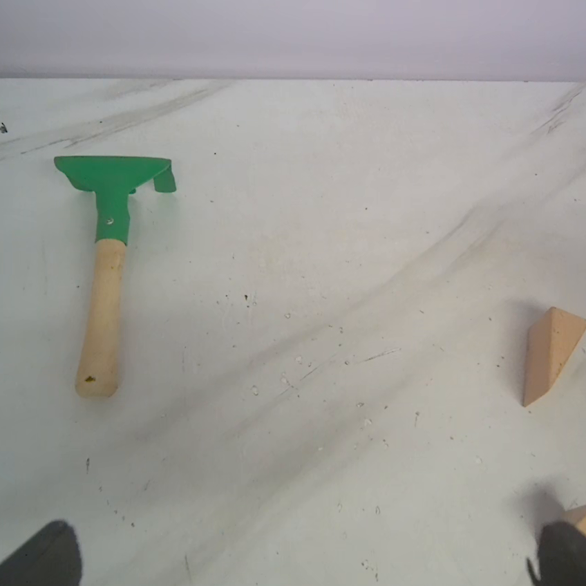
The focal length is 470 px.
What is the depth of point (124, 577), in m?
0.226
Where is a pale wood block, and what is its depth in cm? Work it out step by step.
Pixel: (556, 332)
Edges: (524, 386), (568, 312)
Size in the image = sqrt((568 - 524)**2 + (386 - 312)**2) = 86 px
Physical size ~ 5.3 cm
Depth = focal length * physical size / size in the image = 470 * 5.3 / 86 = 29.0 cm
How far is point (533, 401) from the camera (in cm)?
29.3
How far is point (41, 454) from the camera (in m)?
0.248
